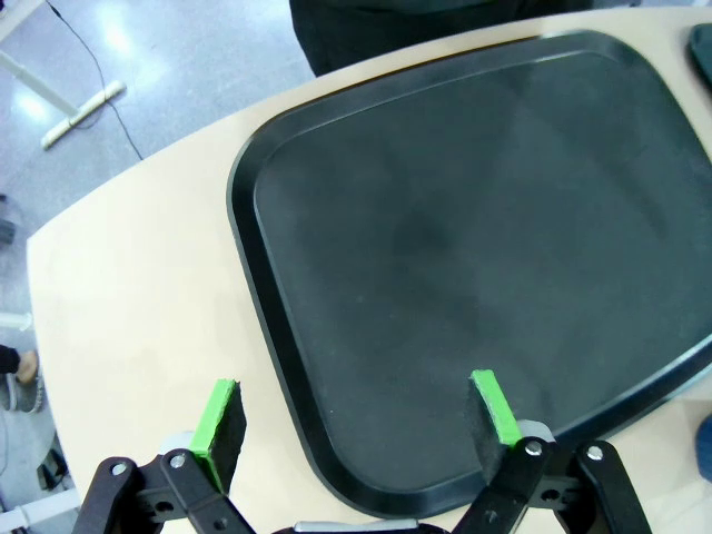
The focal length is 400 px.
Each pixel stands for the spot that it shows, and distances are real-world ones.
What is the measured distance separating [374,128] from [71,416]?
1.012ft

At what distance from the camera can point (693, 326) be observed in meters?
0.205

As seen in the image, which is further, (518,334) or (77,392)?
(77,392)

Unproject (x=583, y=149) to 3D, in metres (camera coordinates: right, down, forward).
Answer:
(0.154, -0.084, 0.233)

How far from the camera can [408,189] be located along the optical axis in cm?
24.1

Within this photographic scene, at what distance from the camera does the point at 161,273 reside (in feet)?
0.830

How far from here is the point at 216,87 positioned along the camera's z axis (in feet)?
4.275

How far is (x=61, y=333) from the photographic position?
254 millimetres

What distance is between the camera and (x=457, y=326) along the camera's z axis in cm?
22.4

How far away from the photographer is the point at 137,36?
1.425m

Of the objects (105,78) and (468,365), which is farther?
(105,78)

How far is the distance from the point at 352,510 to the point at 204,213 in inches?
8.41

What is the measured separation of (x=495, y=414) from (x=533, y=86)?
0.772ft

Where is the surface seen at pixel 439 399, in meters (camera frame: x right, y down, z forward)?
(0.048, 0.072, 0.218)

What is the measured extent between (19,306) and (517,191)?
183.9 cm

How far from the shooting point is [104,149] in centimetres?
132.7

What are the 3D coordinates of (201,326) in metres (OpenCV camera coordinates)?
(-0.098, 0.034, 0.244)

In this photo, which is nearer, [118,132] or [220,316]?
[220,316]

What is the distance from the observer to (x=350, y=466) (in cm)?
21.6

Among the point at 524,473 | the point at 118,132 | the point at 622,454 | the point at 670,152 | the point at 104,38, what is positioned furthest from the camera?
the point at 104,38

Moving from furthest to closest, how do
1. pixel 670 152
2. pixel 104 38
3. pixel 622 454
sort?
pixel 104 38 → pixel 670 152 → pixel 622 454

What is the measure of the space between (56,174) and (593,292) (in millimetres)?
1873

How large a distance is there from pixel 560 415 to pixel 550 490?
0.140 m
